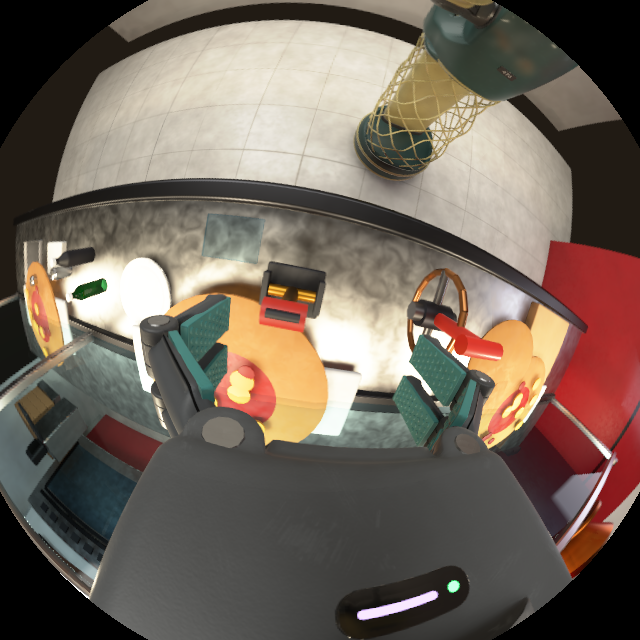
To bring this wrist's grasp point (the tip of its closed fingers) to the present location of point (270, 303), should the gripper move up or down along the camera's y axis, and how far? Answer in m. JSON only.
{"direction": "up", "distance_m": 0.046}

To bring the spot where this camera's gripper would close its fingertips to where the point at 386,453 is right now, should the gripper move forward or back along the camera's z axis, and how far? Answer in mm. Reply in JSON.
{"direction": "back", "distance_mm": 86}

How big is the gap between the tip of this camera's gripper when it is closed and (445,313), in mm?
358

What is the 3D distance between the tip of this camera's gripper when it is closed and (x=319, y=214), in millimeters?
499

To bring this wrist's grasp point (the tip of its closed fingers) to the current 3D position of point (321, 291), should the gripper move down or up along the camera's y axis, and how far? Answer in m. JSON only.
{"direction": "up", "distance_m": 0.084}

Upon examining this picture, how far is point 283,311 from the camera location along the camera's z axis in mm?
317

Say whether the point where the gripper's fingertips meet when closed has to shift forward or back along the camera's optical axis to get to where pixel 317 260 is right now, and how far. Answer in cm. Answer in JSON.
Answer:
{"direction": "forward", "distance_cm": 47.1}

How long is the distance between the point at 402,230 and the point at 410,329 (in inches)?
10.76

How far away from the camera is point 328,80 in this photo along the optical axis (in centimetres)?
98.1

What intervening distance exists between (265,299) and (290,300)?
5.6 cm

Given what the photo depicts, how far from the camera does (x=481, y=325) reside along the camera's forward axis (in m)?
0.691

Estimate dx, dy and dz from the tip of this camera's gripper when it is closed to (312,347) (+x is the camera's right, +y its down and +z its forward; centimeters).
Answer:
(-2.2, 5.6, 48.4)

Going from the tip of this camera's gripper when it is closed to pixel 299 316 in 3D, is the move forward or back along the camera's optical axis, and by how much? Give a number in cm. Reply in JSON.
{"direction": "forward", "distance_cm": 18.9}

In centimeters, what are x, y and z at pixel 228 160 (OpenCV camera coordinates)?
(-67.0, -116.8, 120.6)

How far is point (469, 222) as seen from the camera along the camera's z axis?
1.409m

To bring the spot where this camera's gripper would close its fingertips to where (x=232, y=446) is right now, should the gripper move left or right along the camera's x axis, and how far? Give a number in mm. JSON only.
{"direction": "left", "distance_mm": 16}

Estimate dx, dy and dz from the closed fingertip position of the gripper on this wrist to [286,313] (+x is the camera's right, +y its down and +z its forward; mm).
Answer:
(-50, -30, 188)

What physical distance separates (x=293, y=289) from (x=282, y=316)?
159mm

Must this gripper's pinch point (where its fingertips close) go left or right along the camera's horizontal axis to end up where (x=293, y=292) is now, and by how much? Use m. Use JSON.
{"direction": "left", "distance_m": 0.054}

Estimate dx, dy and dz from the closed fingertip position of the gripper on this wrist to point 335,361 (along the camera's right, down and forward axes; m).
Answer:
(0.050, 0.115, 0.579)
